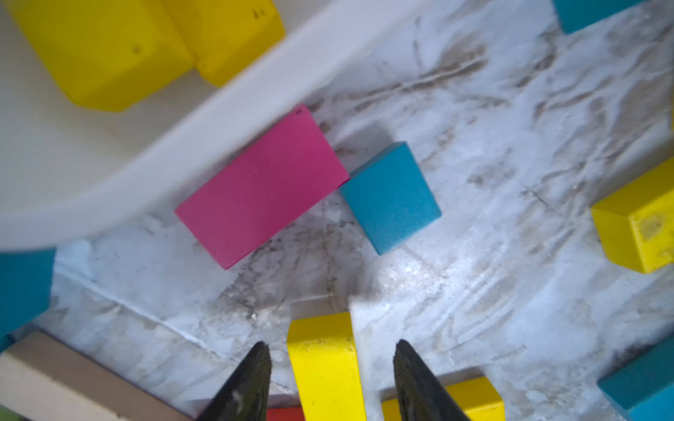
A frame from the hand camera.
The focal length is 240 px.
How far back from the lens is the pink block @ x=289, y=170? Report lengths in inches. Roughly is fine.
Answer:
It's roughly 3 in from the lens.
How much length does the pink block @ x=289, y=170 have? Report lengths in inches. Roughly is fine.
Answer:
I'd guess 2 in.
